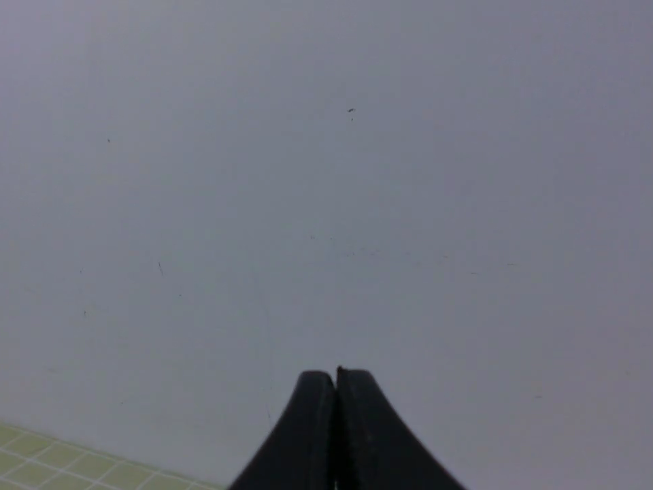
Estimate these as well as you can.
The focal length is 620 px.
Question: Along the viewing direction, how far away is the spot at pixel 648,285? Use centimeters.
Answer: 42.4cm

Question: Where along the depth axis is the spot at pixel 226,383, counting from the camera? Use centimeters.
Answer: 54.9cm

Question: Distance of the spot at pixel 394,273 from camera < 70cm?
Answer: yes

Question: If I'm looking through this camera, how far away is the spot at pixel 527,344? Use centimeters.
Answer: 45.7cm

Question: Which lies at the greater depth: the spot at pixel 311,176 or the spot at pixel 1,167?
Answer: the spot at pixel 1,167

